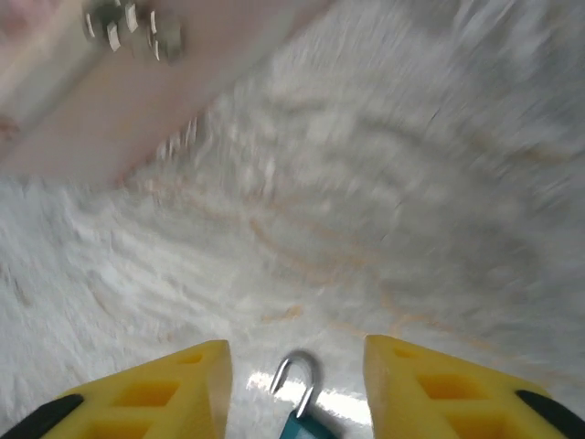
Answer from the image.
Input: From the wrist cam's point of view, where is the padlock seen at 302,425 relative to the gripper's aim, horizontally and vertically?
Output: Right by 0.003 m, then down by 0.077 m
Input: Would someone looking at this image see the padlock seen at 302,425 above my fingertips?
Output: No
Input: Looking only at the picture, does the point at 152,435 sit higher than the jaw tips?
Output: No
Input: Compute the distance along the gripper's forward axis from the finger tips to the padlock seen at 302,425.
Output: 0.033 m
